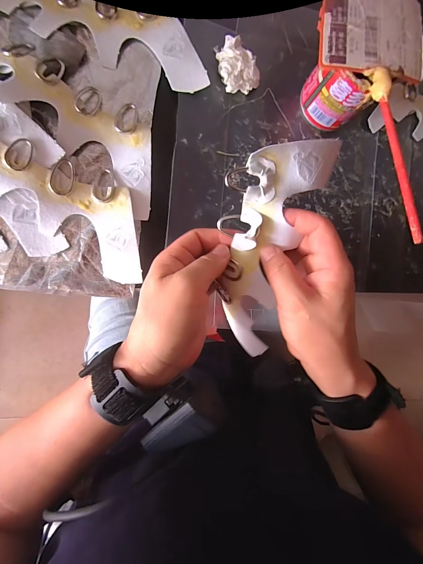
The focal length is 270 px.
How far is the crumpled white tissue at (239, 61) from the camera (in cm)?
27.4
